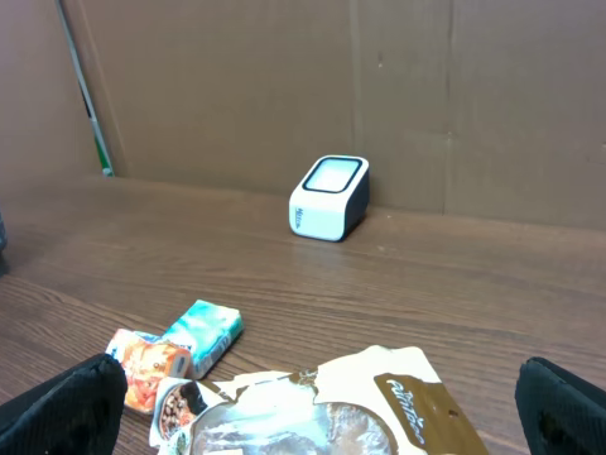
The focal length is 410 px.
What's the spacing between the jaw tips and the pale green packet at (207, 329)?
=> 30.7 cm.
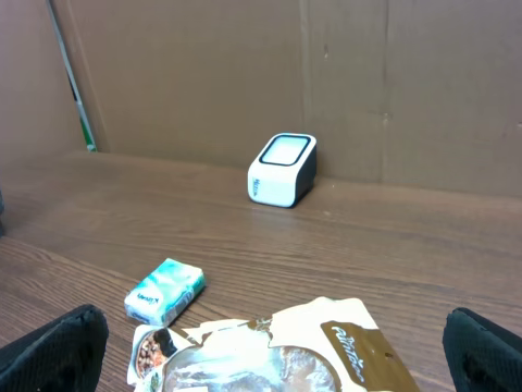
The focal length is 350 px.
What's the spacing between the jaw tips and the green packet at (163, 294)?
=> 29.6 cm.
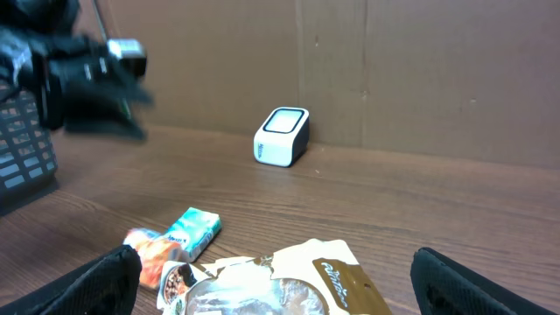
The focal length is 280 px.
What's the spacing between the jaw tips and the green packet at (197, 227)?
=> 30.8 cm.
